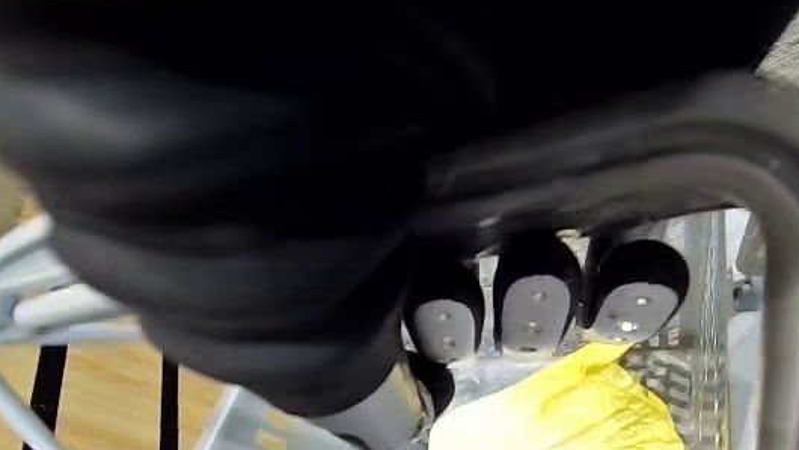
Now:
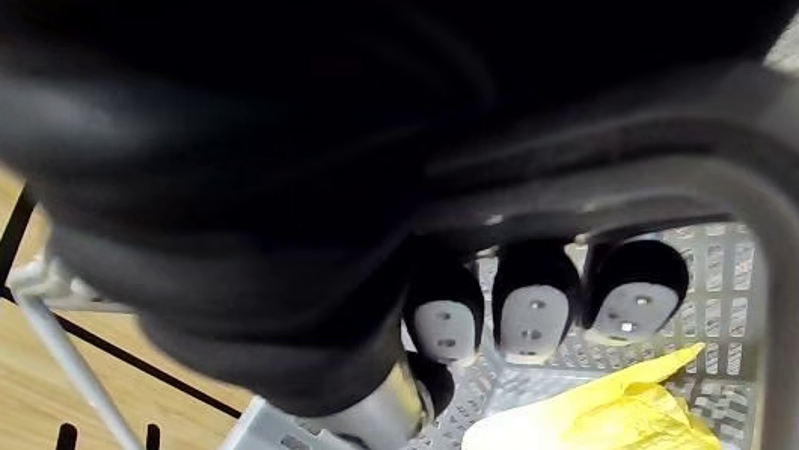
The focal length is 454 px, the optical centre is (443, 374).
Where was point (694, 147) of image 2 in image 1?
on the gripper
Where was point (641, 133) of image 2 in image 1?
on the gripper
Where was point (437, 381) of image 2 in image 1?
on the gripper
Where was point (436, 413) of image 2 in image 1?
on the gripper
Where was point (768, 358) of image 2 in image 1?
on the gripper
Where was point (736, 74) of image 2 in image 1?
on the gripper
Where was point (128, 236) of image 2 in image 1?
on the gripper
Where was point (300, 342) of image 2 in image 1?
on the gripper
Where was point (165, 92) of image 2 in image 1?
on the gripper
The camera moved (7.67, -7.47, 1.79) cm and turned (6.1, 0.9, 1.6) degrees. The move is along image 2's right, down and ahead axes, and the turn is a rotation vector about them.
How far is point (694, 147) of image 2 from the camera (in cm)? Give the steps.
In image 1: it moves with the camera, so can't triangulate
Estimated depth ~ 5.2 cm
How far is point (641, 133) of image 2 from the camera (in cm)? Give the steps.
In image 1: it moves with the camera, so can't triangulate
Estimated depth ~ 5.3 cm
